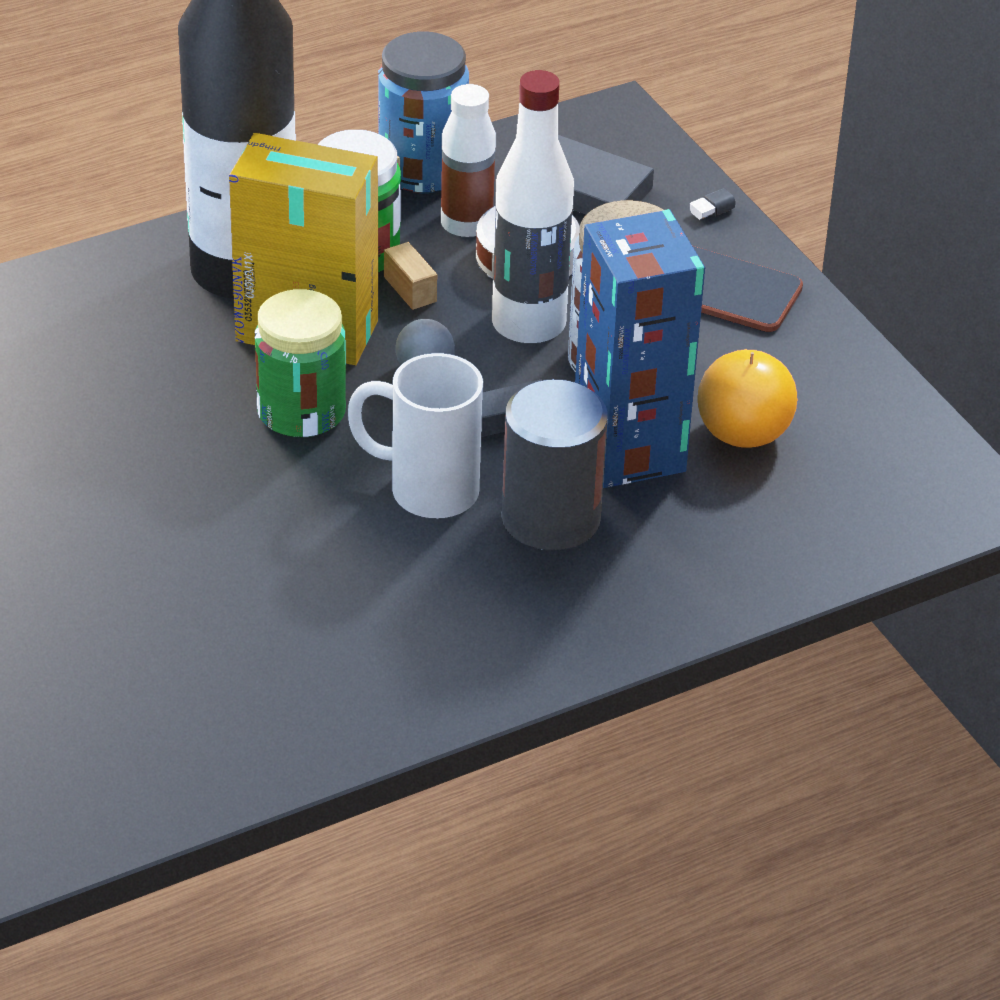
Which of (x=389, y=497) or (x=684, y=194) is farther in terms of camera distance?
(x=684, y=194)

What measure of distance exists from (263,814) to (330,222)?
1.632 ft

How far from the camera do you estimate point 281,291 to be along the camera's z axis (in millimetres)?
2347

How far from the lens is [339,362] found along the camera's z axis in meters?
2.278

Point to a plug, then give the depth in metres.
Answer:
(713,204), 2.526 metres

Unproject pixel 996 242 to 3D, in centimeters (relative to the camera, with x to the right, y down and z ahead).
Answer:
(44.3, -23.0, 268.4)

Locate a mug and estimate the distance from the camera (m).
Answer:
(429, 433), 2.193 m

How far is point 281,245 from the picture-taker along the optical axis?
231.6 cm

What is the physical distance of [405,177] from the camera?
253.2cm

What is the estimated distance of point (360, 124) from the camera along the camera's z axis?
3.741 m

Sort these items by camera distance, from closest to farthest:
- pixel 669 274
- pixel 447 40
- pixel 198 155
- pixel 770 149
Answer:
pixel 669 274
pixel 198 155
pixel 447 40
pixel 770 149

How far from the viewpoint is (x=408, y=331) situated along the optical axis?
234.4 centimetres

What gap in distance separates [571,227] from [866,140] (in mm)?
566

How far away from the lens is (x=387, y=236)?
2440mm

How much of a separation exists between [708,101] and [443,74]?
1375 mm

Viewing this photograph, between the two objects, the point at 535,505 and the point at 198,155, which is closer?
the point at 535,505

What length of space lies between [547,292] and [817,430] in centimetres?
23.9

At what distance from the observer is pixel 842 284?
2.955 metres

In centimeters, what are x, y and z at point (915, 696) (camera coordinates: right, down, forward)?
(42.0, 19.8, 303.8)
